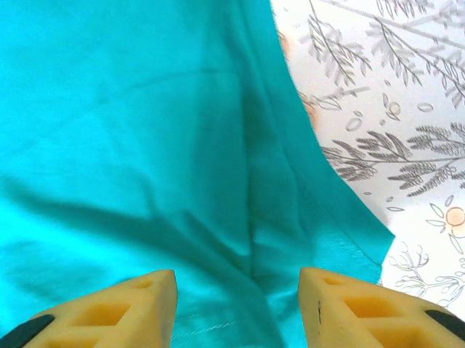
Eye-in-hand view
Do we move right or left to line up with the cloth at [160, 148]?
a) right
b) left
b
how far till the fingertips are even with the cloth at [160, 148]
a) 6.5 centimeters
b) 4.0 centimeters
a
